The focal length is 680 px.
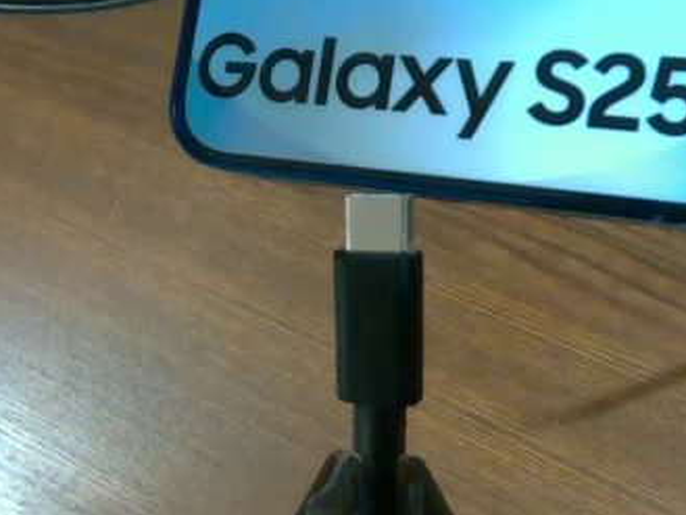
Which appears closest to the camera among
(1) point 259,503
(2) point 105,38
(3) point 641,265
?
(3) point 641,265

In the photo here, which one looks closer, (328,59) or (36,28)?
(328,59)

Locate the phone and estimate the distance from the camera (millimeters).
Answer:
(497, 55), 81 millimeters

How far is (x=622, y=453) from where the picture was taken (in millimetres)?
276

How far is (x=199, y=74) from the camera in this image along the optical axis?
9.4cm

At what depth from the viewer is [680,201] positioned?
0.074m

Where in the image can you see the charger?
[376,317]

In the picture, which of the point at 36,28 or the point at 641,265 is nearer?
the point at 641,265

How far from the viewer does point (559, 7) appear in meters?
0.079

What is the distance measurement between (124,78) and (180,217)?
0.092 meters

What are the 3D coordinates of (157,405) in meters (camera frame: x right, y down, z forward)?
(-0.089, 0.071, 0.334)

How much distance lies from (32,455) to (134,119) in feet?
0.588

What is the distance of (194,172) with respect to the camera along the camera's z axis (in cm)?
35.6

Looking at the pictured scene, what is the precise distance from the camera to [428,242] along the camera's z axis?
31.5cm

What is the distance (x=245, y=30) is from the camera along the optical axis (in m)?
0.092

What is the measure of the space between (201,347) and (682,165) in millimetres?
286

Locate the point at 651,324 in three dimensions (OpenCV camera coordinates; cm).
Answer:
(13.2, 2.9, 28.3)

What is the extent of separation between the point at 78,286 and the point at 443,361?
19.3 cm

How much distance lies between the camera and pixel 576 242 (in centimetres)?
29.8
